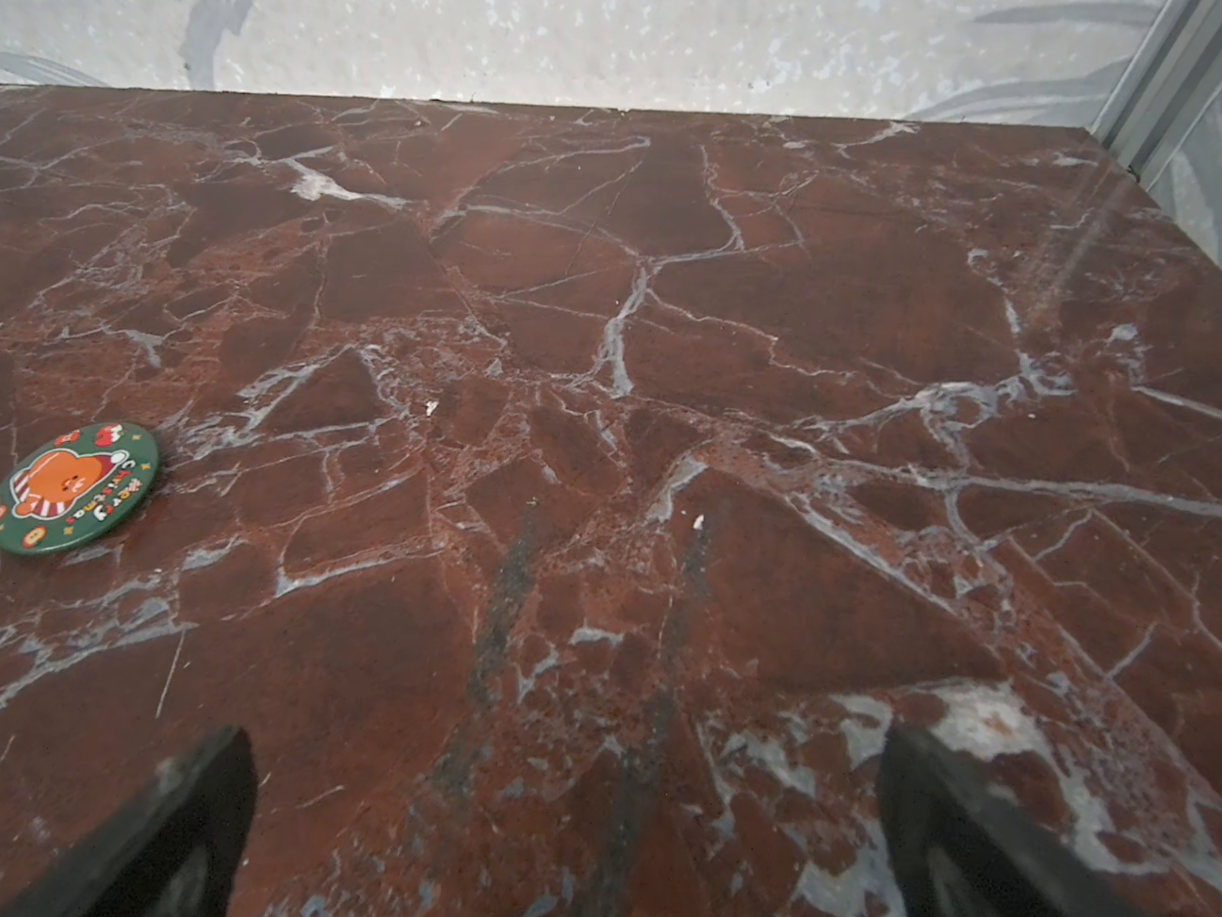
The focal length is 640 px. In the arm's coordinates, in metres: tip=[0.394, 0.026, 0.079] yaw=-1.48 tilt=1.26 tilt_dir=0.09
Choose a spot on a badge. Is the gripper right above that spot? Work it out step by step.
Badge: pixel (74, 489)
Where the gripper would land: (551, 871)
Error right in the picture ≈ -0.150 m
Error up in the picture ≈ 0.093 m
Picture right, in the arm's axes = (cos(yaw), sin(yaw)) = (cos(-1.48), sin(-1.48)) = (0.091, -0.996)
Picture up, in the arm's axes = (-sin(yaw), cos(yaw)) = (0.996, 0.091)
Move = error right · picture right + error up · picture up = -0.150 · (0.091, -0.996) + 0.093 · (0.996, 0.091) = (0.079, 0.158) m
Target = tip + move = (0.394, 0.026) + (0.079, 0.158) = (0.473, 0.184) m
Distance to move = √(0.079² + 0.158²) = 0.177 m
Lined up (within 0.02 m)? 0.177 ≥ 0.02, so no
